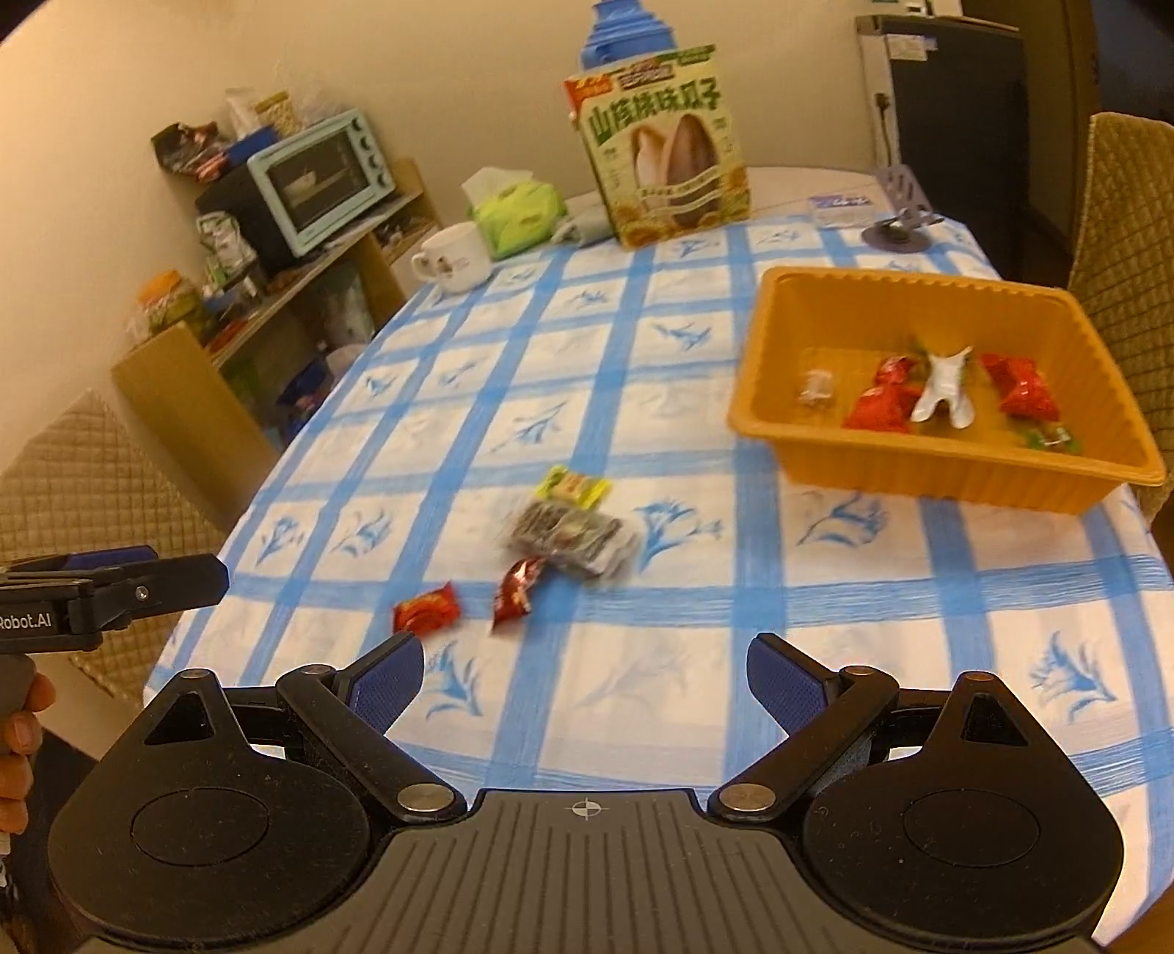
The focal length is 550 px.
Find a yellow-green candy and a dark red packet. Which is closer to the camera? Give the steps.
Yellow-green candy: pixel (577, 483), depth ≈ 37.4 cm
Dark red packet: pixel (519, 591), depth ≈ 31.9 cm
Compare the depths: 31.9 < 37.4
Answer: dark red packet
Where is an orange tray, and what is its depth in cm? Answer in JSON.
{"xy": [932, 458], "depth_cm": 25.8}
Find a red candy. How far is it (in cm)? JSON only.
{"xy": [425, 607], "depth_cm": 32.9}
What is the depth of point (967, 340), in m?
0.352
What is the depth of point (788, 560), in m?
0.300
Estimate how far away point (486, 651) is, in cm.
31.7
